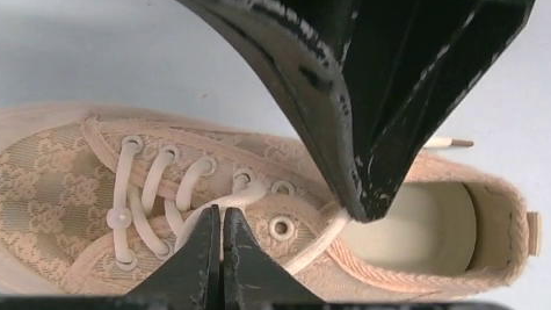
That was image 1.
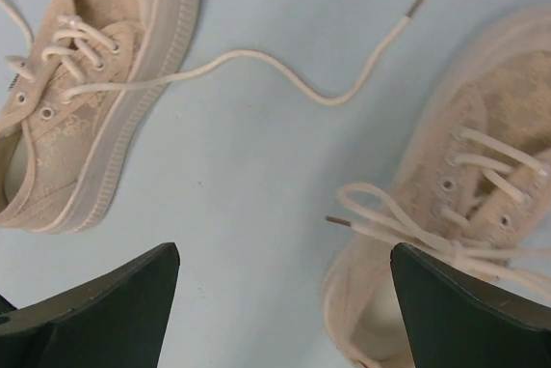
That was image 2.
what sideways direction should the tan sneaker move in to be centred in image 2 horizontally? Right.
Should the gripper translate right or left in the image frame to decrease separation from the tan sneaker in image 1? Left.
